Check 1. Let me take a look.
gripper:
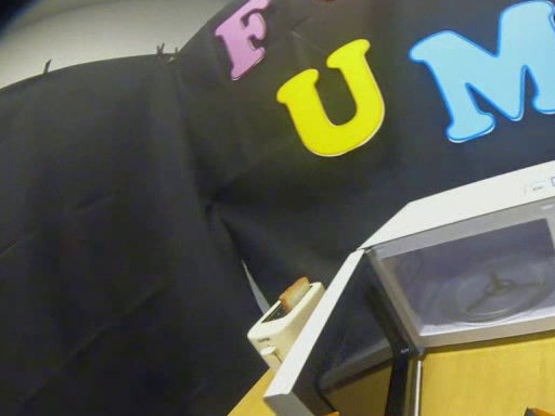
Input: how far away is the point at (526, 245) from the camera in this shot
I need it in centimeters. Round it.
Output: 40 cm
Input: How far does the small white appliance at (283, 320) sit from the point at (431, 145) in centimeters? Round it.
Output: 53 cm
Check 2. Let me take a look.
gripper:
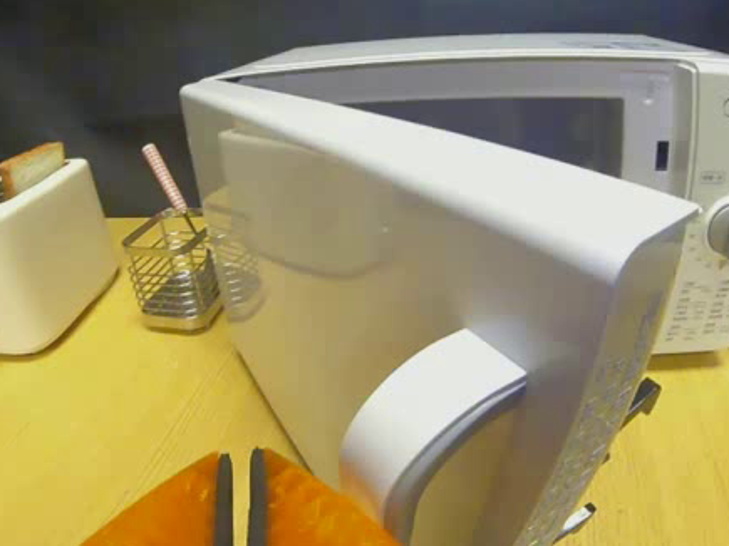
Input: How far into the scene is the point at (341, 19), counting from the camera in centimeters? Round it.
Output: 61 cm
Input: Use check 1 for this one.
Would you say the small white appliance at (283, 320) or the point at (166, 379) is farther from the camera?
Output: The point at (166, 379)
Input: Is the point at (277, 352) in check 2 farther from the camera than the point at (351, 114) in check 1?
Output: No
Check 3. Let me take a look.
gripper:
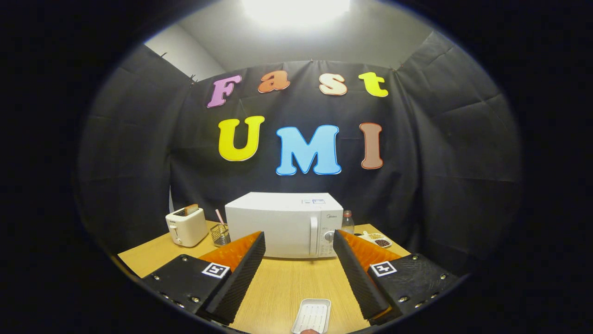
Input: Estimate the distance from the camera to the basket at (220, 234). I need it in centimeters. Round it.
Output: 54 cm
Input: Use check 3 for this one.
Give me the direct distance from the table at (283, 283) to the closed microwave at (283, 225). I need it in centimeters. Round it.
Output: 22 cm
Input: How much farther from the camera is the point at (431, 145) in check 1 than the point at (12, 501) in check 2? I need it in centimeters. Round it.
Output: 46 cm
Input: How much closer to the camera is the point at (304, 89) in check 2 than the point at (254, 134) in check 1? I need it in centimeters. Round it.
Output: 74 cm
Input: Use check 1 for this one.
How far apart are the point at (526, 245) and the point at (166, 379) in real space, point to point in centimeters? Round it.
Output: 100 cm
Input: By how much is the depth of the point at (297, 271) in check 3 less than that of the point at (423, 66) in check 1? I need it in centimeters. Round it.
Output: 31 cm
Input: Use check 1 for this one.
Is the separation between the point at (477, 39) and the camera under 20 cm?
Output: No
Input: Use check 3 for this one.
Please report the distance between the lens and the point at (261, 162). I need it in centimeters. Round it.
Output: 82 cm
